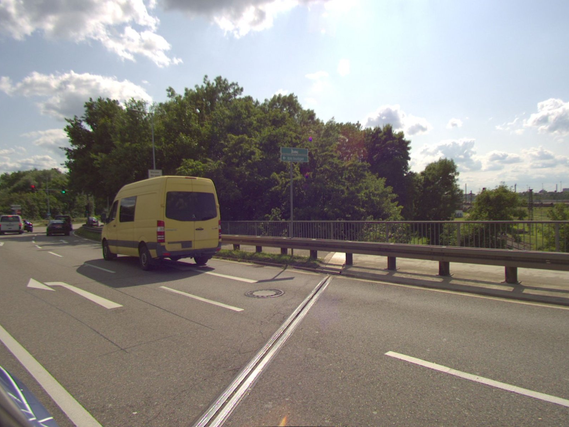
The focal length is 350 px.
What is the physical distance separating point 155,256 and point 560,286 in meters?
9.26

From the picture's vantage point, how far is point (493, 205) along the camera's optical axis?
34.8 metres

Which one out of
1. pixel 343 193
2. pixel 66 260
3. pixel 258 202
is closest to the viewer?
pixel 66 260

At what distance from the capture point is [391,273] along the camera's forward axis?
848cm

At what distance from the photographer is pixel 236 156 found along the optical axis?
21.9m

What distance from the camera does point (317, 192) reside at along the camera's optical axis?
58.8ft

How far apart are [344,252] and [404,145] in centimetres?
4781

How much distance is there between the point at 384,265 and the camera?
31.3 ft

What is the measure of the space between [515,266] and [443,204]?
64.0 metres

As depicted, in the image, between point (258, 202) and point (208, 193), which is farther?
point (258, 202)

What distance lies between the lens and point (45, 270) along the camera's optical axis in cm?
1134

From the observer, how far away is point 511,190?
36.0 m

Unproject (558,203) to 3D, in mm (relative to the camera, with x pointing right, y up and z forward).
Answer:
(15802, 587, 19865)

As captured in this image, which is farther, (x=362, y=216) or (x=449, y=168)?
(x=449, y=168)

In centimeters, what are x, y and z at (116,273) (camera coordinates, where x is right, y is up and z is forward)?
(-485, -169, 1046)

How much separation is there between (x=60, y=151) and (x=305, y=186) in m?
30.4

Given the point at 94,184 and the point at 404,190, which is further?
the point at 404,190

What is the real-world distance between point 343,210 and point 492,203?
24506 millimetres

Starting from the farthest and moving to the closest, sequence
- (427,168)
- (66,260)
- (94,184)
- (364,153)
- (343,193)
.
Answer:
1. (427,168)
2. (364,153)
3. (94,184)
4. (343,193)
5. (66,260)

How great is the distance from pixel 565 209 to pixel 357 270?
57.1 feet

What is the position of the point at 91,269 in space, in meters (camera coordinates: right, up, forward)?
(-6.03, -1.71, 11.38)

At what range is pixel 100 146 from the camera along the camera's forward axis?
3415cm

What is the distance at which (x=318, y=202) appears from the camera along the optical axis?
809 inches
